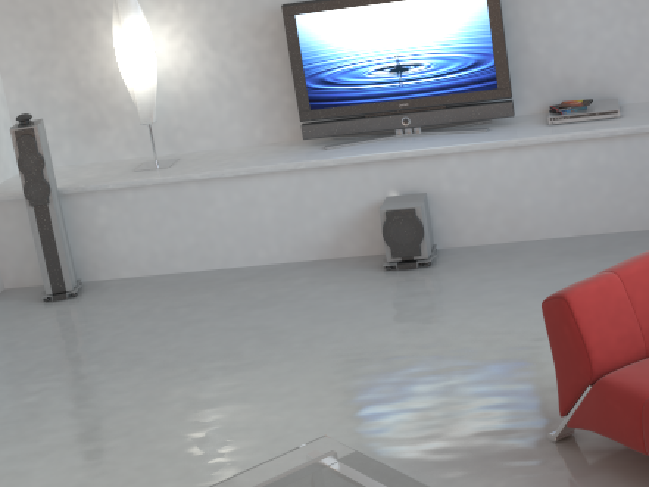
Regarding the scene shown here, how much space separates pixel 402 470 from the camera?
5.31m

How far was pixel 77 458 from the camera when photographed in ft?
19.5

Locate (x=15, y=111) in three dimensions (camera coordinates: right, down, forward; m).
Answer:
(-2.10, -0.91, 8.94)

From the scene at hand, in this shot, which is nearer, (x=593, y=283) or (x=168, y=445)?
(x=593, y=283)

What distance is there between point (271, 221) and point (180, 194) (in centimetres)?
60

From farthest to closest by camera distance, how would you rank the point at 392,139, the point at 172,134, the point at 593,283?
the point at 172,134 > the point at 392,139 > the point at 593,283

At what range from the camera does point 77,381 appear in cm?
685

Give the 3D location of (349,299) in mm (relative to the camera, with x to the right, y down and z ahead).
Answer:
(143, 314, 7402)

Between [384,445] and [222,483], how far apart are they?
0.98 metres

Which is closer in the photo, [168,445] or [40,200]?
[168,445]

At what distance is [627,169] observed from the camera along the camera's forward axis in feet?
25.1

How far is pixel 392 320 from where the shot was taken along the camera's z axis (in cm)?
697

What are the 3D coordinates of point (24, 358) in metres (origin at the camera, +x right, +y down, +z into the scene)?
(-1.66, 0.63, 7.33)

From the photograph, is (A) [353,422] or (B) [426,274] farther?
(B) [426,274]

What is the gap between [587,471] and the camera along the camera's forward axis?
5.04 m

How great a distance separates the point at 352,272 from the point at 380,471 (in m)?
3.23

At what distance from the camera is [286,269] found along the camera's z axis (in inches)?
320

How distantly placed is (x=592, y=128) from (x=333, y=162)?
5.14ft

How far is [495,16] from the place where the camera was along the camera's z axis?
25.8 ft

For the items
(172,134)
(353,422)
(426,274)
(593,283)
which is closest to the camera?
(593,283)

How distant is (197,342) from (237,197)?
1337 millimetres

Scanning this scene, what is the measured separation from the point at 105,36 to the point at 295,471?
15.2 ft

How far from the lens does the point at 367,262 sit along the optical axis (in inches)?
315
